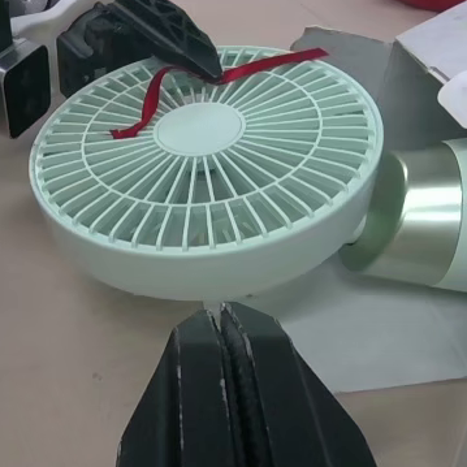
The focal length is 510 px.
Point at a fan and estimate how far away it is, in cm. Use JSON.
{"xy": [243, 184], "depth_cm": 18.4}
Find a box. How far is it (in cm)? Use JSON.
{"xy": [371, 333], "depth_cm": 22.5}
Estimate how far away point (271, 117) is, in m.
0.207
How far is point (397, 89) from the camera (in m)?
0.255
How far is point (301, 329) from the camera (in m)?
0.226
